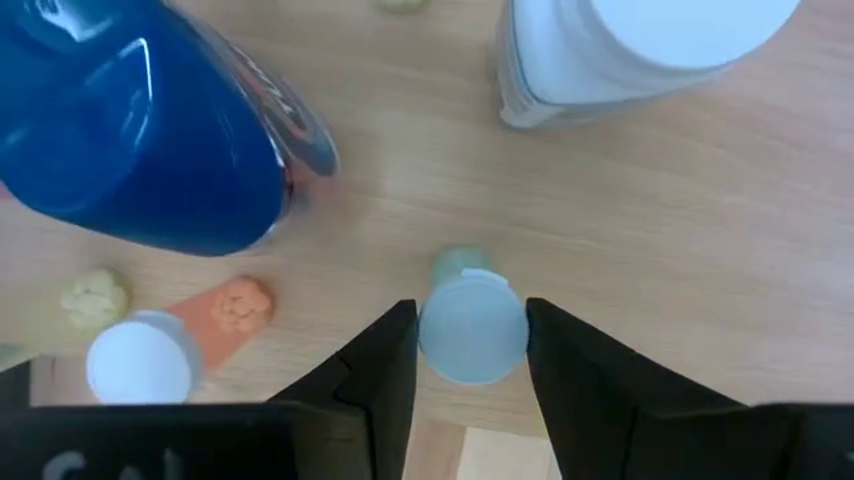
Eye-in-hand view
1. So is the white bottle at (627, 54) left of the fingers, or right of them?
Should be right.
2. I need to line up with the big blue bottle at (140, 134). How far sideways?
Approximately 6 centimeters left.
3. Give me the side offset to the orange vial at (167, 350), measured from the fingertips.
My estimate is 7 centimeters left.
